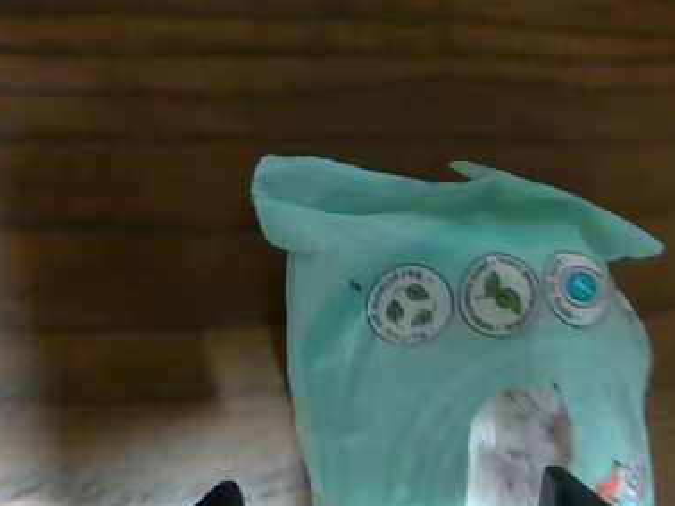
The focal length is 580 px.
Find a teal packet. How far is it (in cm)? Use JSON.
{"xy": [463, 319], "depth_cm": 9.6}
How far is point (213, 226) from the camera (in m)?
0.110
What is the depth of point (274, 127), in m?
0.111
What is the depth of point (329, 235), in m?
0.094
